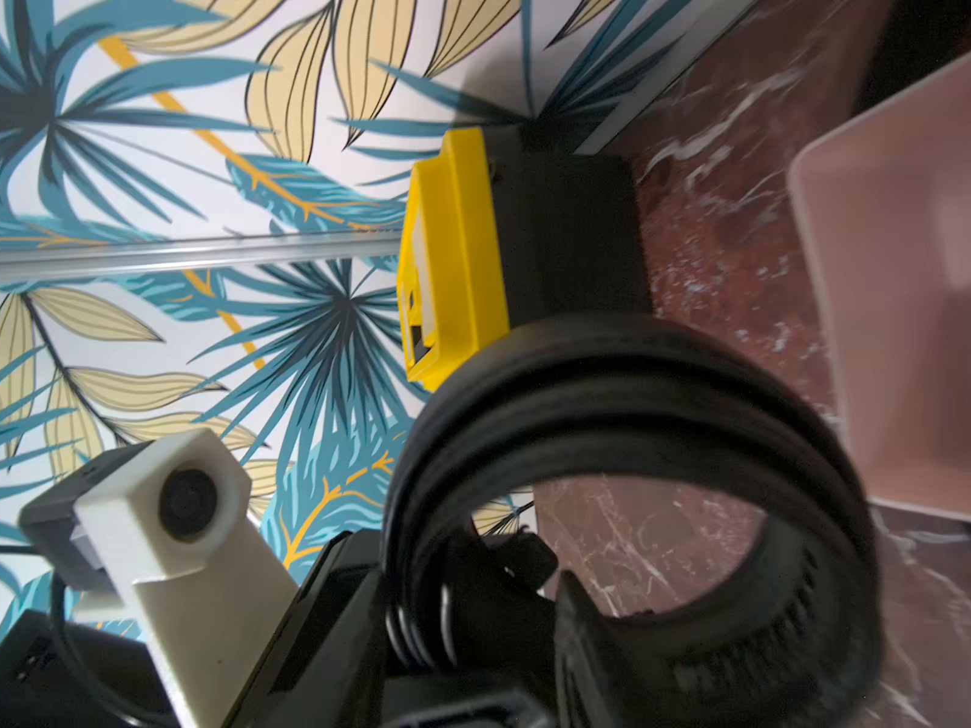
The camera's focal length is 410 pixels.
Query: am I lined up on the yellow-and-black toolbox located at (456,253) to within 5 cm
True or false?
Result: True.
